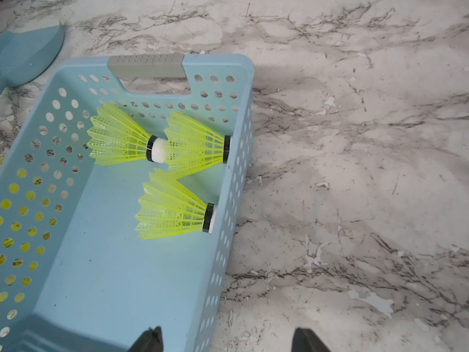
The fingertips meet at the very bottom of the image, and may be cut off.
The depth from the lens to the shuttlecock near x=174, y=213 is 20.4 cm.
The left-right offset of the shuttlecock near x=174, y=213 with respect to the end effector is 4.0 cm to the left.
